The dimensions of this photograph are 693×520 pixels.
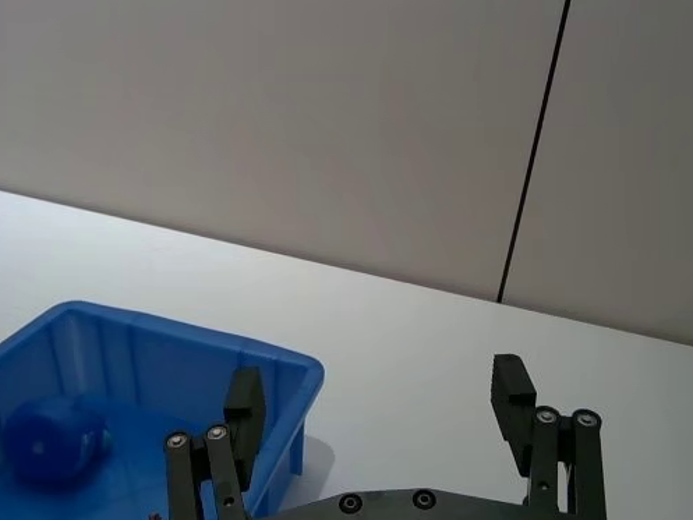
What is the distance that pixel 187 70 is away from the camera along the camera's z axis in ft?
1.748

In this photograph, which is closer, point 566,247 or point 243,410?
point 243,410

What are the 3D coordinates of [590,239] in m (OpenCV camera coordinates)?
(0.218, -0.019, 0.482)

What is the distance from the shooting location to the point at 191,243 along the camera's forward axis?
1.917ft

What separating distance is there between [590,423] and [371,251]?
421 millimetres

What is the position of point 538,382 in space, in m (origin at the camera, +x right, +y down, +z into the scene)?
(0.151, 0.096, 0.428)

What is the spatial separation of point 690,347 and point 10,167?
748mm

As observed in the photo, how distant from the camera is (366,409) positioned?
1.288 ft

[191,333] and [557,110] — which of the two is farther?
[557,110]

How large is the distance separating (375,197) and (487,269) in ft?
0.420

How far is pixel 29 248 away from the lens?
0.550 metres

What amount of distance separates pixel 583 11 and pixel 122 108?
0.449 metres

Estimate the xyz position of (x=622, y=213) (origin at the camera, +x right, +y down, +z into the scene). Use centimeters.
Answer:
(23.8, -4.0, 46.4)

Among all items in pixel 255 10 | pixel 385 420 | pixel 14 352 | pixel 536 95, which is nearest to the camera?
pixel 14 352

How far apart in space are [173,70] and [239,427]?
474mm

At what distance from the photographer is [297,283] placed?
531 mm

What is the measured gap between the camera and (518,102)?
0.454m

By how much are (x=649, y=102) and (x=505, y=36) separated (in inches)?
4.92

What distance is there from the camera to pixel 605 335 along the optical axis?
1.612ft

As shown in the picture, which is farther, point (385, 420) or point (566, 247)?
point (566, 247)

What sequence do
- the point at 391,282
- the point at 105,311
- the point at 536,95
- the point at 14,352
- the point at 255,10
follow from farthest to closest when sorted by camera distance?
the point at 391,282
the point at 255,10
the point at 536,95
the point at 105,311
the point at 14,352

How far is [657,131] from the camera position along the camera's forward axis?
428 mm

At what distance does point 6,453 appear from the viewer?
1.045ft
